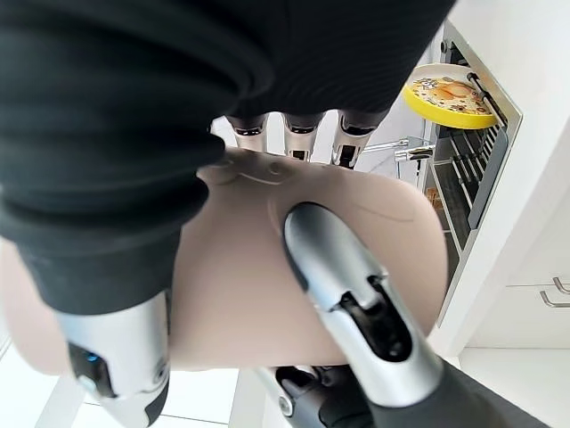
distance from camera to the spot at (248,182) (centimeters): 10.6
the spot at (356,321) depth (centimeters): 8.8
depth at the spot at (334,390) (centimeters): 12.7
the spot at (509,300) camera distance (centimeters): 65.1
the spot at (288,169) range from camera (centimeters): 11.0
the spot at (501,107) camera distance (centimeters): 38.3
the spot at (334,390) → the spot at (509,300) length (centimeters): 74.8
